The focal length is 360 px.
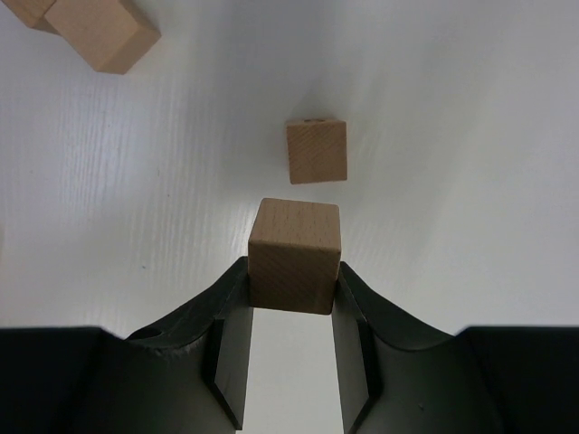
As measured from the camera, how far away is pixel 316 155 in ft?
0.579

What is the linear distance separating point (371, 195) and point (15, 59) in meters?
0.204

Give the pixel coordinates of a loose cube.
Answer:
(317, 152)

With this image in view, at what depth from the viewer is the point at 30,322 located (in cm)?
23.2

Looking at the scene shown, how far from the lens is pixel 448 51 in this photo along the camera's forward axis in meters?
0.191

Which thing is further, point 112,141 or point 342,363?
point 112,141

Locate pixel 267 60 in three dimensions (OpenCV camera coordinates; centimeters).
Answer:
(-1.5, -8.5, 18.7)

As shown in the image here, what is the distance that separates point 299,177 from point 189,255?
0.092 m

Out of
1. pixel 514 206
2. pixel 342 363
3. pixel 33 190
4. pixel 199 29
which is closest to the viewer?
pixel 342 363

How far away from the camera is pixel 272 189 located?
21.2 centimetres

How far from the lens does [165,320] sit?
0.283 ft

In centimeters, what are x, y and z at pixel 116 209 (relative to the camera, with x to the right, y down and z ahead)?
(-10.7, -0.7, 21.0)

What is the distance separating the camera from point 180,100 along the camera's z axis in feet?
0.629

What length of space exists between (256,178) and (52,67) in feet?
0.393

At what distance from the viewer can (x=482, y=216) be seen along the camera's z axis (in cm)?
22.5

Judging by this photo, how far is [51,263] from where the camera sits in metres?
0.219

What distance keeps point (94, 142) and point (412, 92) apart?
7.06 inches

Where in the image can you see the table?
[470,181]

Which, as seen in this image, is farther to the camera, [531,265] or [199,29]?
[531,265]
